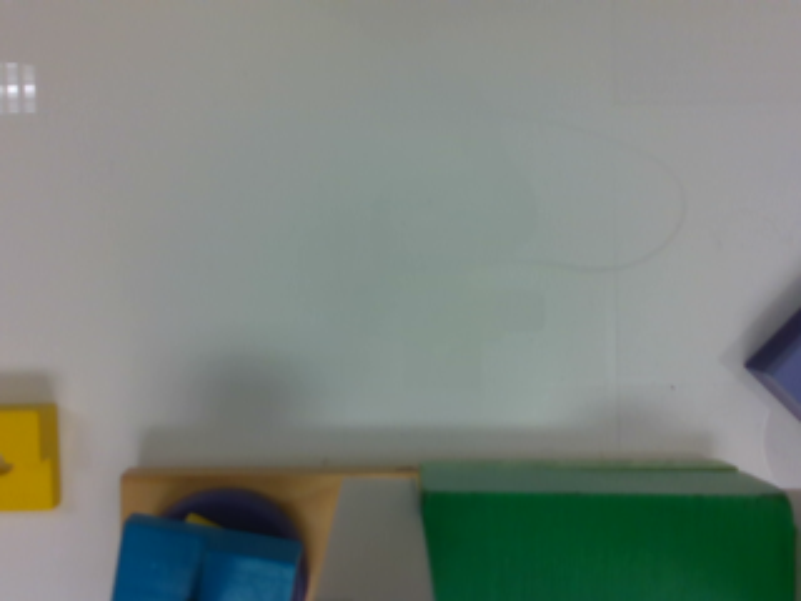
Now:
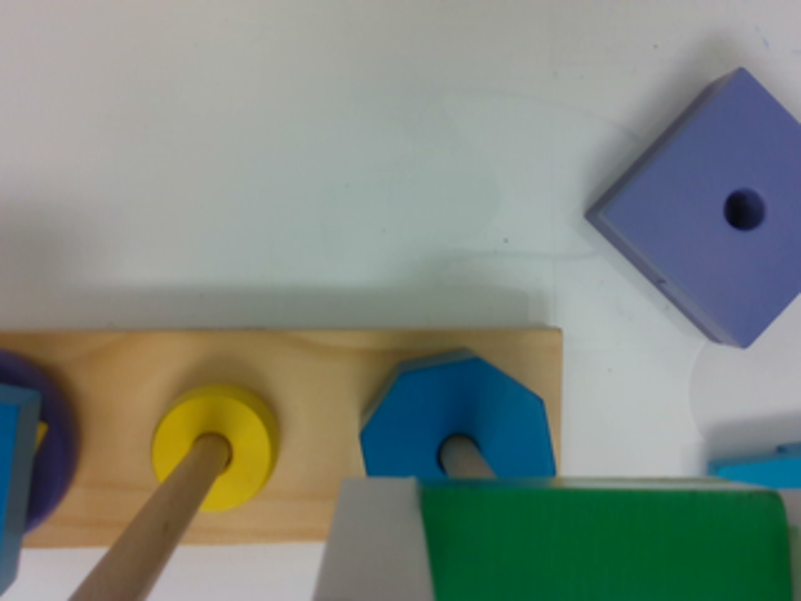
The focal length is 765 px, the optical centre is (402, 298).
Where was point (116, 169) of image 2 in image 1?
[333, 327]
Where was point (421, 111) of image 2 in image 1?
[598, 274]
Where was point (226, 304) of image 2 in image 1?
[425, 443]
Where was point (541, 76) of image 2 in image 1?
[706, 242]
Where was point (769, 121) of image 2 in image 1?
out of view
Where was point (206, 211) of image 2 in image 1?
[409, 363]
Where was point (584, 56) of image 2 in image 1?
[745, 224]
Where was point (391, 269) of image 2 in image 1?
[570, 412]
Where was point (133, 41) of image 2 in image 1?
[350, 219]
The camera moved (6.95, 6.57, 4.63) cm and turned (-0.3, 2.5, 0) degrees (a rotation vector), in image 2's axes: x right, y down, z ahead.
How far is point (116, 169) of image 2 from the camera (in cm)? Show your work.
In image 1: (333, 327)
Lens distortion: small
Corrected for the turn = (333, 327) rotated by (0.3, -2.5, 0) degrees = (299, 323)
Parallax in x = 299 - 116 = 183 px
Pixels from centre = 299 - 402 = -103 px
Depth = (focal length · move right - pixels from centre · move ahead) / parallax = (765 · 6.95 - (-103) · 4.63) / 183 = (5316.75 - (-476.89)) / 183 = 5793.64 / 183 = 31.7 cm
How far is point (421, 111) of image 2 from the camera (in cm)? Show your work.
In image 1: (598, 274)
Lens distortion: small
Corrected for the turn = (598, 274) rotated by (0.3, -2.5, 0) degrees = (563, 270)
Parallax in y = 270 - 111 = 159 px
Pixels from centre = 270 - 298 = -28 px
Depth = (focal length · move down - pixels from centre · move ahead) / parallax = (765 · 6.57 - (-28) · 4.63) / 159 = (5026.05 - (-129.64)) / 159 = 5155.69 / 159 = 32.4 cm
